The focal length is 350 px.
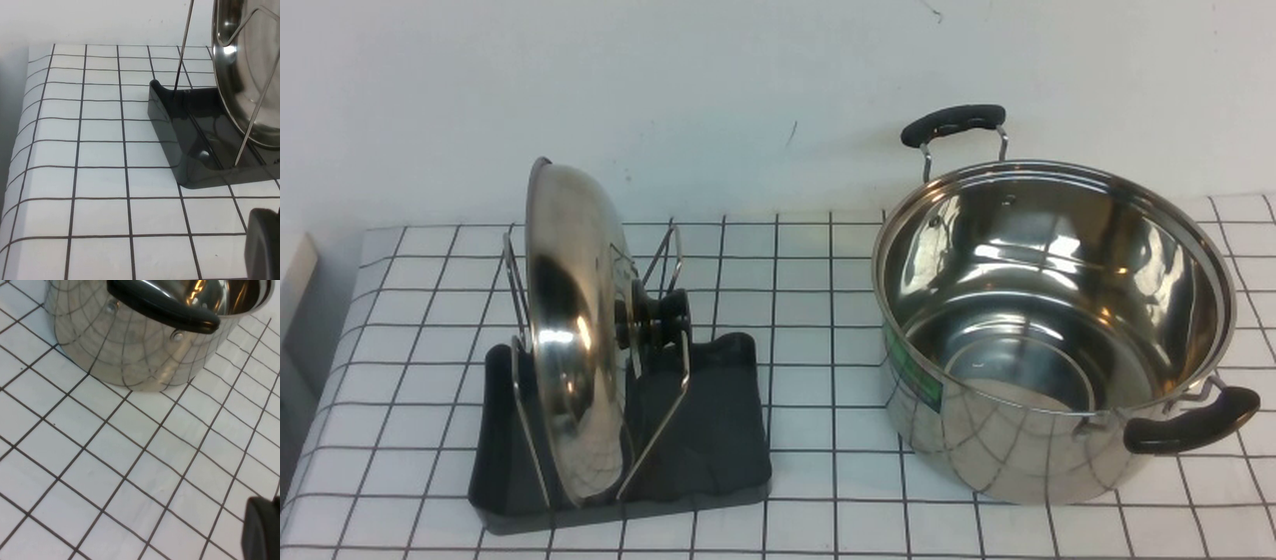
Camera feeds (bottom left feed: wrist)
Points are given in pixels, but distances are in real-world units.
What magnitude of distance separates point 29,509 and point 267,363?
0.380 metres

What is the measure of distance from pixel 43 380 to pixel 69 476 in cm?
10.6

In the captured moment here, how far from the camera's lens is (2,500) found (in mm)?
284

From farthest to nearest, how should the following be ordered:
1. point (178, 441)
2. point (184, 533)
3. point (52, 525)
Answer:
point (178, 441), point (184, 533), point (52, 525)

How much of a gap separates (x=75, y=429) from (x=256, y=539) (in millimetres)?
259

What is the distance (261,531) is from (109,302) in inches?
9.18

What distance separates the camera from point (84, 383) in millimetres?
375

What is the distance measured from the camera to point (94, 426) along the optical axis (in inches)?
13.82

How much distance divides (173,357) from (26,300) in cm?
19.0

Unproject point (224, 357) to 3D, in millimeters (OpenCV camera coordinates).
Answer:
(113, -83, 481)

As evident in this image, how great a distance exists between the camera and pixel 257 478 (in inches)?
15.47

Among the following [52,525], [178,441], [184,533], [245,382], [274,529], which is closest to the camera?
[274,529]

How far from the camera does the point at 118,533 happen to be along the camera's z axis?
305mm

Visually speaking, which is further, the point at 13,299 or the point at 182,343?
the point at 13,299

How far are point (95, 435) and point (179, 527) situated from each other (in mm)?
118

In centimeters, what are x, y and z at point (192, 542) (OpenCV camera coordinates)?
(4.8, 11.2, 32.4)

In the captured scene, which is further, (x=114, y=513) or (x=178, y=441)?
(x=178, y=441)

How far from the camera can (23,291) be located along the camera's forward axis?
16.14 inches

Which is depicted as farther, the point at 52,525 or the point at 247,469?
the point at 247,469

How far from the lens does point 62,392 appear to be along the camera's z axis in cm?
35.9

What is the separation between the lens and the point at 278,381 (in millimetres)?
497

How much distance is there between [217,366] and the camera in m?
0.466

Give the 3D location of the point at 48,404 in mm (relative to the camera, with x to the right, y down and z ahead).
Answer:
(-90, -15, 345)
